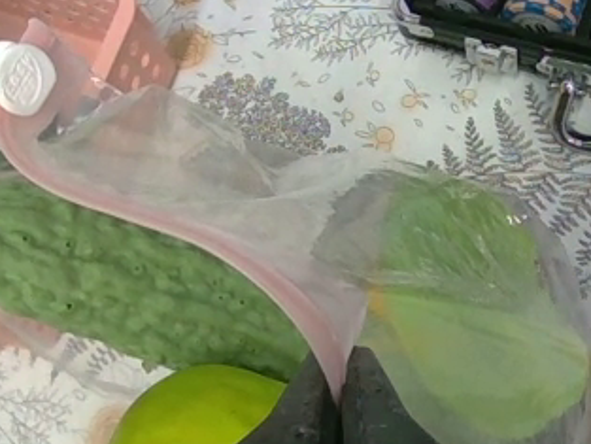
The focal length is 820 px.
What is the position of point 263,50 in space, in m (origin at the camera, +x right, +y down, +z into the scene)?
(-0.018, -0.104, 0.503)

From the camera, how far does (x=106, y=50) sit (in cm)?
43.3

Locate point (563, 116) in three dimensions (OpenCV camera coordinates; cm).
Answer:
(14.0, -5.5, 41.9)

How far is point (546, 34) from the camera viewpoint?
41.4cm

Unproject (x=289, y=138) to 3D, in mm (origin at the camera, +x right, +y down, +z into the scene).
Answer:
(-2, -48, 482)

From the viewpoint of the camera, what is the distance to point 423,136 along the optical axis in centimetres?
45.9

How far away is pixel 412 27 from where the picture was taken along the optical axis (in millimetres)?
445

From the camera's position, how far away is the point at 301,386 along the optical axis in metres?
0.119

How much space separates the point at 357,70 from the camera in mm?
481

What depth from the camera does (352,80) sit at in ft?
1.577

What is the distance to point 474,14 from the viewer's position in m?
0.428

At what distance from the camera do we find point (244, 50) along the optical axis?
507mm
